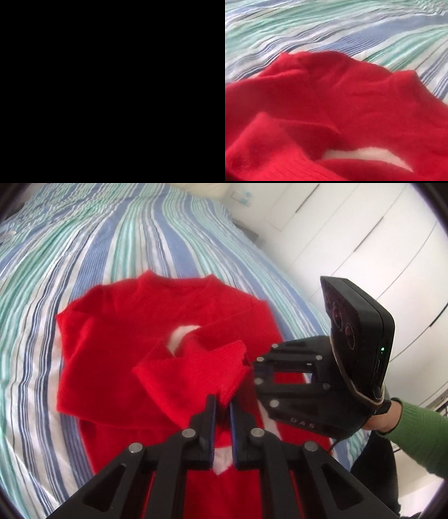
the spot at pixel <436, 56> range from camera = 326 millimeters.
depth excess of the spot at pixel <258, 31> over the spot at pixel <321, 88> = 104 millimeters.
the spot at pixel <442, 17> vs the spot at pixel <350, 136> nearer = The spot at pixel <350, 136>.
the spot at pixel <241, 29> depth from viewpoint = 323 millimeters.
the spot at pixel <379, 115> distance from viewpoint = 194 millimeters.
